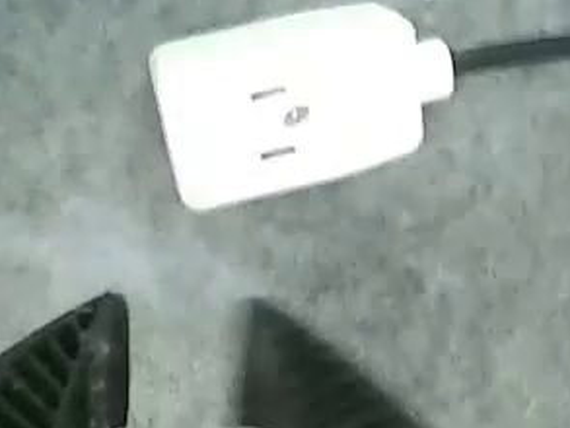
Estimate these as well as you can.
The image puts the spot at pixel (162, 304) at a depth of 20.1 centimetres.
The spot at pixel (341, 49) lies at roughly 16.6 centimetres from the camera.
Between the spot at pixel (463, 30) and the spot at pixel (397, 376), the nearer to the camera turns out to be the spot at pixel (463, 30).
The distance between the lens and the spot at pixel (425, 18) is 18.1 centimetres.
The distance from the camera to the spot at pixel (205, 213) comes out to 19.3 centimetres.
